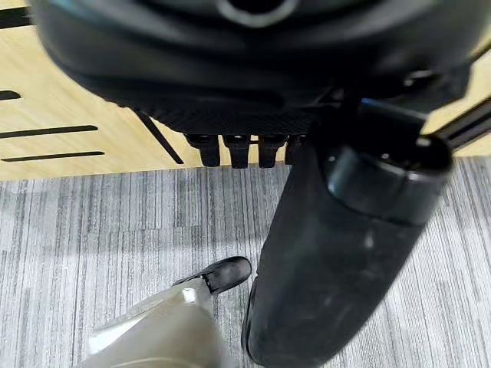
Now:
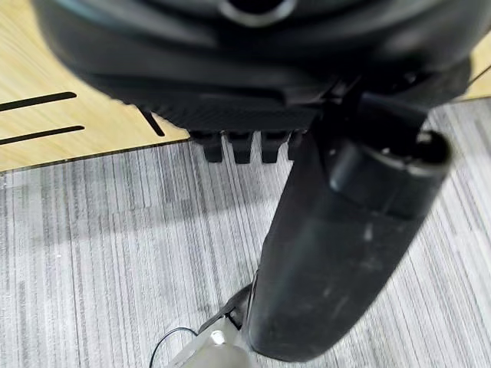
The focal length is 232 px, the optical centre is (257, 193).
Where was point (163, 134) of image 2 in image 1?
[181, 162]
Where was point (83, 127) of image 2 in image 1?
[103, 153]
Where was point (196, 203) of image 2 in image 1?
[206, 231]
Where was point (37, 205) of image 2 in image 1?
[53, 213]
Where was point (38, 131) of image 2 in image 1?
[59, 153]
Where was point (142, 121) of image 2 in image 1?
[162, 150]
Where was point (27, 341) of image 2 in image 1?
[25, 349]
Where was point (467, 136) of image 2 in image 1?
out of view
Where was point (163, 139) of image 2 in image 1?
[182, 166]
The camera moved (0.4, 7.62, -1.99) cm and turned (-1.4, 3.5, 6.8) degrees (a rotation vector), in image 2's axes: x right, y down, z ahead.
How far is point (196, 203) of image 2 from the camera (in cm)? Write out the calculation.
Same point in image 1: (206, 231)
Lens distortion: small
Corrected for the turn = (206, 231) rotated by (1.4, -3.5, -6.8) degrees = (196, 232)
Parallax in y = 232 - 203 = 29 px
Pixels from centre = 232 - 193 = 39 px
Depth = (focal length * move down - pixels from centre * move ahead) / parallax = (232 * 7.62 - 39 * (-1.99)) / 29 = (1767.84 - (-77.61)) / 29 = 1845.45 / 29 = 63.6 cm
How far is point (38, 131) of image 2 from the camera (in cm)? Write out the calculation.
Same point in image 1: (59, 153)
Lens distortion: small
Corrected for the turn = (59, 153) rotated by (1.4, -3.5, -6.8) degrees = (28, 171)
Parallax in y = 171 - 131 = 40 px
Pixels from centre = 171 - 193 = -22 px
Depth = (focal length * move down - pixels from centre * move ahead) / parallax = (232 * 7.62 - (-22) * (-1.99)) / 40 = (1767.84 - 43.78) / 40 = 1724.06 / 40 = 43.1 cm
